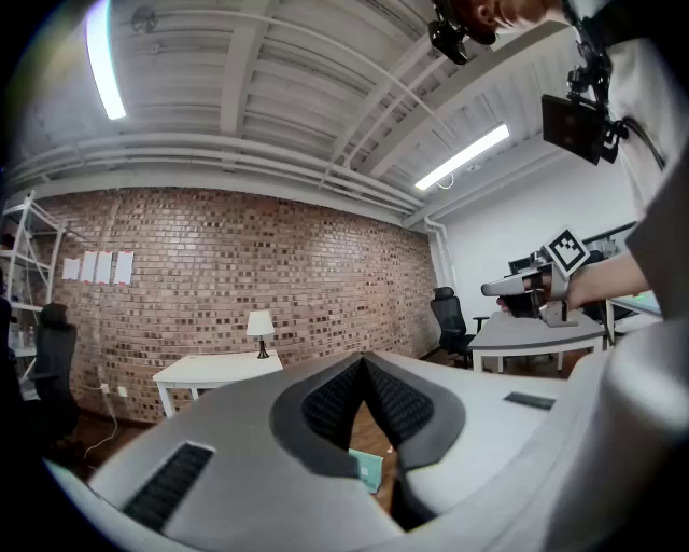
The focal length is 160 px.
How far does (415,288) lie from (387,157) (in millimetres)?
1898

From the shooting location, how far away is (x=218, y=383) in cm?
60.8

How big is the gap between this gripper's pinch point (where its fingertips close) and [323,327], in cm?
160.1

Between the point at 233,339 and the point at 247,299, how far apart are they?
366mm

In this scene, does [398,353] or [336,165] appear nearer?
[336,165]

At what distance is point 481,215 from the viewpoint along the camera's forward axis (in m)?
2.122

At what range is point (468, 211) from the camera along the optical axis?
7.525 ft

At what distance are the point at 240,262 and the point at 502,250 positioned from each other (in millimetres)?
3302

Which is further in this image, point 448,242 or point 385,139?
point 448,242

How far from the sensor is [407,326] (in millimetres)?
2225

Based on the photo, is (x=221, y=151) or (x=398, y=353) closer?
(x=221, y=151)

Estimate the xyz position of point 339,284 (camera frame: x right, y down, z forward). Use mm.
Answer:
(-142, 146, 1808)

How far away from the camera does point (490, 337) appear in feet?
2.620

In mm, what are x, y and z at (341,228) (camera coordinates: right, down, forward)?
(-133, -543, 2001)

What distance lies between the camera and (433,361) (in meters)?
2.108

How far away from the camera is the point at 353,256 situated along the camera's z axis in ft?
6.549

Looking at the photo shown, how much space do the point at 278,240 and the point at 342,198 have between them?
3.585 ft

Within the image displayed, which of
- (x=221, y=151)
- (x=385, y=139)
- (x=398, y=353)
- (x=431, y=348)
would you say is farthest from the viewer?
(x=431, y=348)

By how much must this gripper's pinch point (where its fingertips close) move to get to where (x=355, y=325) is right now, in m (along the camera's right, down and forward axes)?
(0.031, 0.563, 1.685)

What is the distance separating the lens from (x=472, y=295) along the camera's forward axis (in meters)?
2.269

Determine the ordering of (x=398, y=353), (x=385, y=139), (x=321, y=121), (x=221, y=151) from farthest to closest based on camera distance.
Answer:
(x=398, y=353)
(x=385, y=139)
(x=321, y=121)
(x=221, y=151)

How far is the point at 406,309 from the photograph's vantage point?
7.495 ft

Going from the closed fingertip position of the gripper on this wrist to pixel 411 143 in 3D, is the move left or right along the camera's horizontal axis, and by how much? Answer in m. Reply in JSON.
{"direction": "right", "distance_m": 0.609}

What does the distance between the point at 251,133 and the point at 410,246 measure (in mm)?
2732

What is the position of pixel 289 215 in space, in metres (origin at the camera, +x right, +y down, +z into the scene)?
(-0.693, -0.614, 1.659)

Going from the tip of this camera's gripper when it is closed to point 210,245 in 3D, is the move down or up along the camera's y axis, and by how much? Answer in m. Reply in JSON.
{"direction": "up", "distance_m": 0.285}

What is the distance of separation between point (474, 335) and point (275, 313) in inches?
88.45
